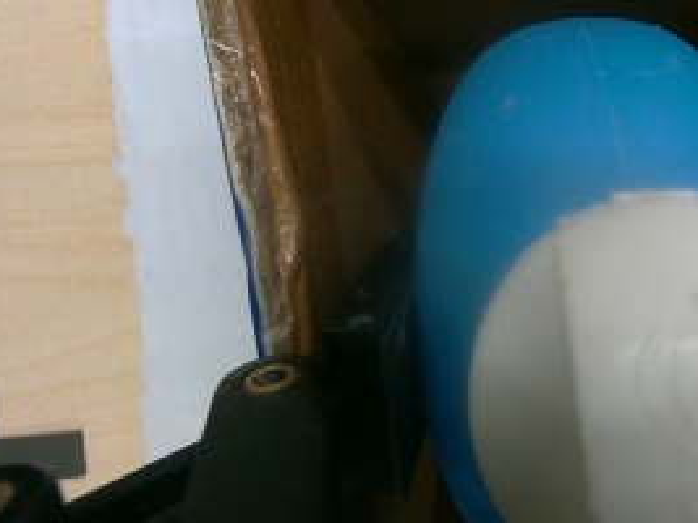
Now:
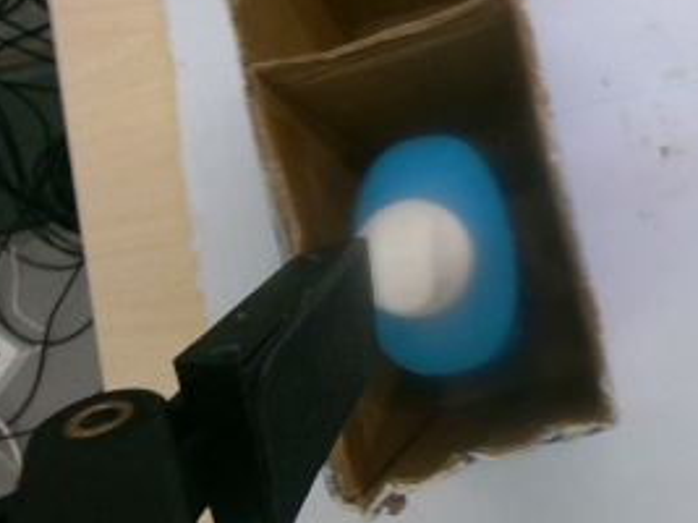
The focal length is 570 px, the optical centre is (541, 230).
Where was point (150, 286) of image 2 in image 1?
[55, 220]
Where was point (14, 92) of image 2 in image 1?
out of view
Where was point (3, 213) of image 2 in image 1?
out of view
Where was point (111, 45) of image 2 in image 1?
out of view
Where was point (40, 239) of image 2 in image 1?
out of view
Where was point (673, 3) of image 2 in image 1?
out of view
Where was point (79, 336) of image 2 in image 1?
hidden
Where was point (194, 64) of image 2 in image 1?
out of view
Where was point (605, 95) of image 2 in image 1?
out of view
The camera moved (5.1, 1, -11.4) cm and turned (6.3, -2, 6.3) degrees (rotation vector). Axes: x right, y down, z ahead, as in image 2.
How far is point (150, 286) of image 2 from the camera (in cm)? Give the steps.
Same point in image 1: (55, 220)
Lens distortion: small
Without the rotation = (55, 220) rotated by (-6.3, 2, -6.3) degrees = (89, 334)
Shift in x = 89 - 150 = -61 px
Pixels from centre = 89 - 541 = -452 px
Depth = (focal length · move right - pixels from centre · move ahead) / shift = (570 · 5.1 - (-452) · (-11.4)) / (-61) = (2907 - 5152.8) / (-61) = -2245.8 / (-61) = 36.8 cm
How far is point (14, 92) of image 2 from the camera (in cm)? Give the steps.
Same point in image 1: out of view, so can't triangulate
Depth by eye ≈ 102.0 cm
